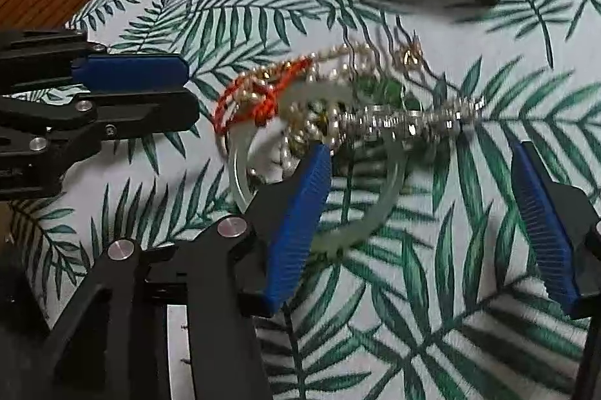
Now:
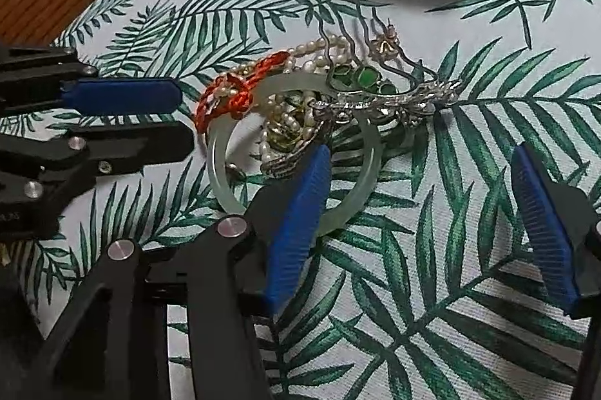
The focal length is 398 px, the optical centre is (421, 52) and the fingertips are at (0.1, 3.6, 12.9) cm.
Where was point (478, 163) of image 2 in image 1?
[498, 182]
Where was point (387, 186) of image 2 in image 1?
[409, 200]
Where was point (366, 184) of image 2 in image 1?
[389, 197]
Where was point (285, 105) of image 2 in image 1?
[307, 112]
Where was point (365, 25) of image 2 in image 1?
[389, 33]
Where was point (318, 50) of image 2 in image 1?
[341, 57]
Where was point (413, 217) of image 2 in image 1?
[433, 231]
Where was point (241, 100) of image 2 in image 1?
[266, 108]
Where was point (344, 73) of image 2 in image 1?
[367, 83]
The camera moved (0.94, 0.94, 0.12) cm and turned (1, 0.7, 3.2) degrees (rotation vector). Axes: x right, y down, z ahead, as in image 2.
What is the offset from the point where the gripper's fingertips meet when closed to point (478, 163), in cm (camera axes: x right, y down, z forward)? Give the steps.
Match in image 1: (498, 182)
Lens distortion: too large to triangulate
Estimated depth ~ 14.5 cm
Right of the camera ~ 2.1 cm
Down from the camera ~ 4.2 cm
From the fingertips = (right, down, depth) - fingertips = (2.1, 4.2, 14.5) - (0.1, 3.6, 12.9) = (2.0, 0.6, 1.6) cm
Would the fingertips close on that exact spot? maybe
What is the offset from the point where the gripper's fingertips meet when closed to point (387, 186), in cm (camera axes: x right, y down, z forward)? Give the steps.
Match in image 1: (409, 200)
Lens distortion: small
With the camera's turn undone = (409, 200) rotated by (-1, -0.7, -3.2) degrees = (413, 209)
Shift in x = 413 - 387 = 26 px
Pixels from centre = 413 - 421 = -8 px
Depth = (focal length * move right - pixels from centre * move ahead) / shift = (398 * 0.94 - (-8) * 0.12) / 26 = (374.12 - (-0.96)) / 26 = 375.08 / 26 = 14.4 cm
Right of the camera ~ -1.3 cm
Down from the camera ~ 5.1 cm
From the fingertips = (right, down, depth) - fingertips = (-1.3, 5.1, 14.4) - (0.1, 3.6, 12.9) = (-1.4, 1.5, 1.5) cm
Would the fingertips close on that exact spot? maybe
